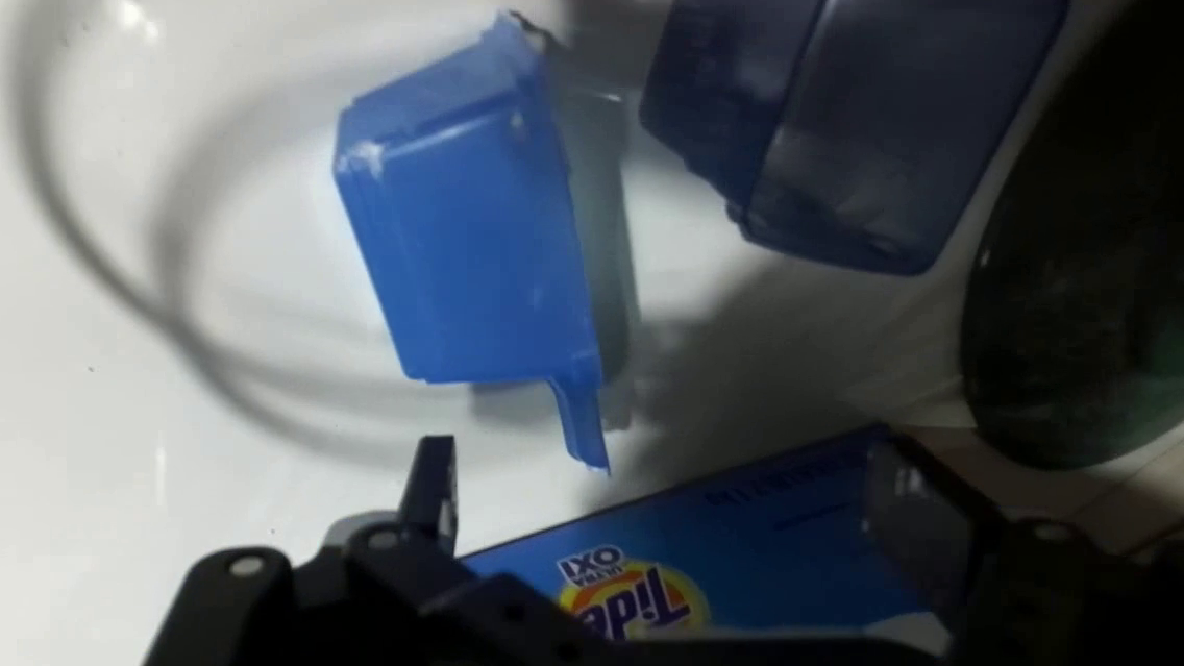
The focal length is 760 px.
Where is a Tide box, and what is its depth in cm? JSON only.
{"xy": [737, 552], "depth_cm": 25.6}
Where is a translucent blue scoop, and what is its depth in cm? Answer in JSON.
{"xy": [449, 151], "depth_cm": 14.8}
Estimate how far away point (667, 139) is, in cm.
20.2
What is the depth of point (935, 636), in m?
0.220
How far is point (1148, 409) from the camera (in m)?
0.354
